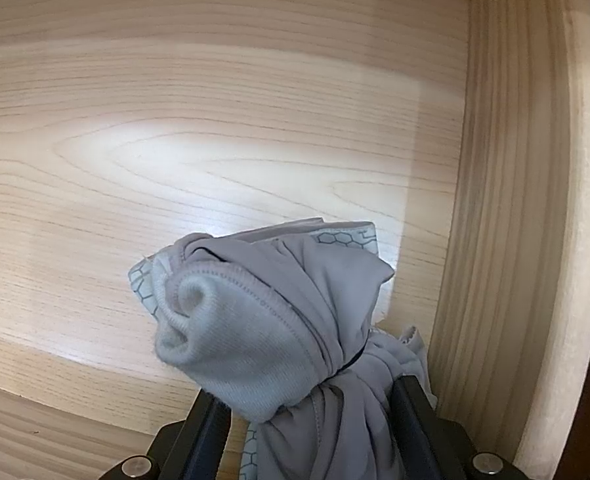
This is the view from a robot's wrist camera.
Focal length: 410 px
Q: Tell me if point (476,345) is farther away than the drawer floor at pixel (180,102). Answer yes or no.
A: no
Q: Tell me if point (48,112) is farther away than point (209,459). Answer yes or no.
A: yes
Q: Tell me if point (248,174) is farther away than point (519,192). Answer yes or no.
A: yes
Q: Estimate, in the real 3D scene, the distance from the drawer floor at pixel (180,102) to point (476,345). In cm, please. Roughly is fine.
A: 12
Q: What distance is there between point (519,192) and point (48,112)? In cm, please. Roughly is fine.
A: 16
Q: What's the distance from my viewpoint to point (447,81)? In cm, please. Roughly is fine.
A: 13
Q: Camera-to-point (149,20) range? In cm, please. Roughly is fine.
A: 13
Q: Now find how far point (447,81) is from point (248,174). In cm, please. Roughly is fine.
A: 8
